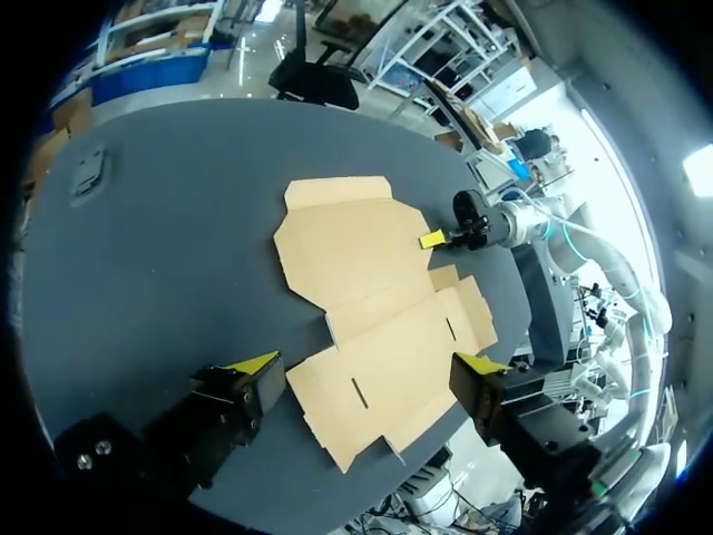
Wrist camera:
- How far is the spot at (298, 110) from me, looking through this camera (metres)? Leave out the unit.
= 0.369
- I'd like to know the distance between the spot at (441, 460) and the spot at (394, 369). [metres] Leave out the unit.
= 1.294
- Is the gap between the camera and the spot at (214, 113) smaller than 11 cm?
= no
